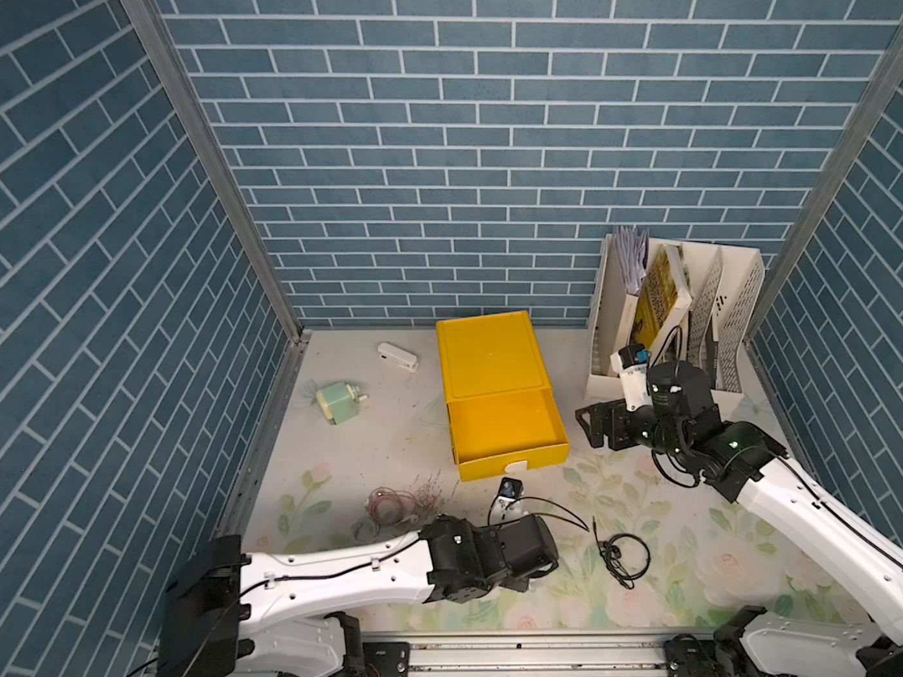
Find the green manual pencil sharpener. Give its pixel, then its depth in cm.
(340, 400), 99.7 cm
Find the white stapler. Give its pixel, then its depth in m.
(388, 352), 1.151 m
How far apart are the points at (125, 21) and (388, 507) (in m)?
0.89
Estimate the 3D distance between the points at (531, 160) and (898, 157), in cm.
63.0
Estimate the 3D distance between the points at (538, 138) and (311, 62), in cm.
40.9
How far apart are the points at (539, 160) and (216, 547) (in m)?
0.82
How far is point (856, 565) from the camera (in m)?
0.44
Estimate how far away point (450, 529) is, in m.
0.54
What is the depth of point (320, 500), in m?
0.94
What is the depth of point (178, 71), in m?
0.80
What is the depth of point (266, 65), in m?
0.80
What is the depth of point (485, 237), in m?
1.06
